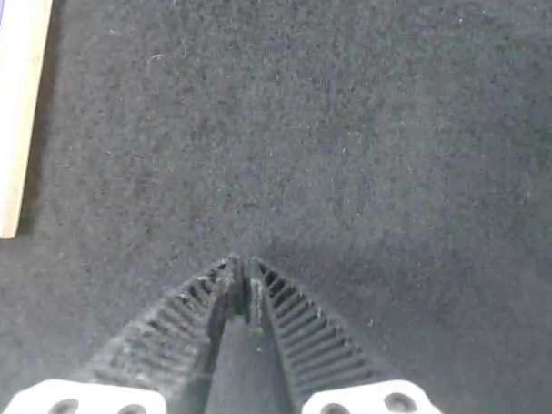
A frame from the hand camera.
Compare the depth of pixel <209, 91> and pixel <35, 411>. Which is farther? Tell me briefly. That would be pixel <209, 91>.
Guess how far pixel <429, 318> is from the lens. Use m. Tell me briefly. Roughly 0.139 m from the viewpoint.
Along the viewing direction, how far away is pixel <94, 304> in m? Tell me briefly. The depth is 0.135 m.
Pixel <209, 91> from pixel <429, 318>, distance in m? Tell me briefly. My estimate is 0.107 m.
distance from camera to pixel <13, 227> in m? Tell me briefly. That's 0.135 m.
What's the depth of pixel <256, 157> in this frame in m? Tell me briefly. That's 0.142 m.
